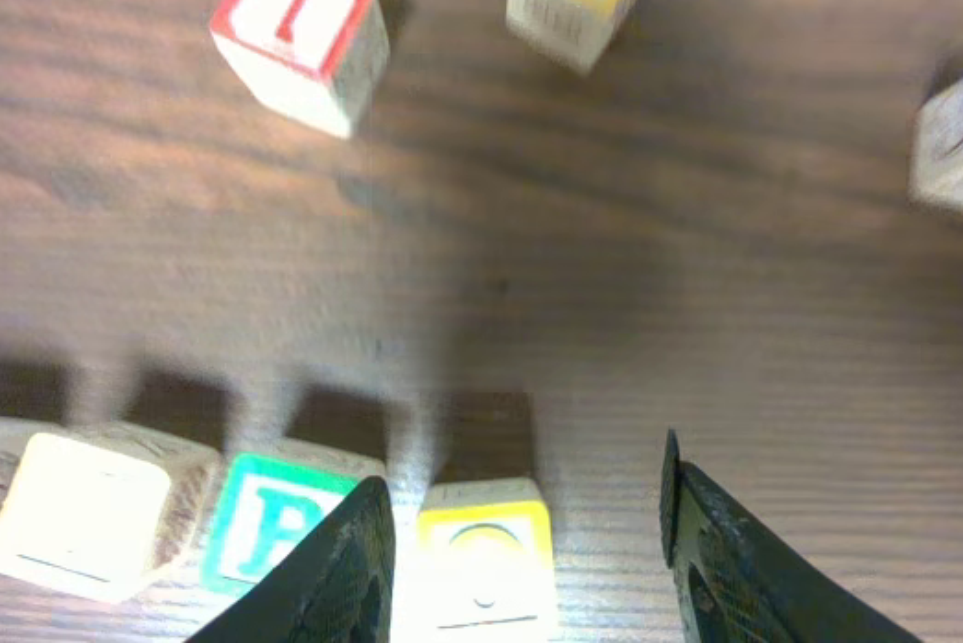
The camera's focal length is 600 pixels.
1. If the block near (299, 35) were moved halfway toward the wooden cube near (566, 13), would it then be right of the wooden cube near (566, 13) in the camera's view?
No
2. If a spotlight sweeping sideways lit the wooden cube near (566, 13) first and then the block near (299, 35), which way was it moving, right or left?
Left
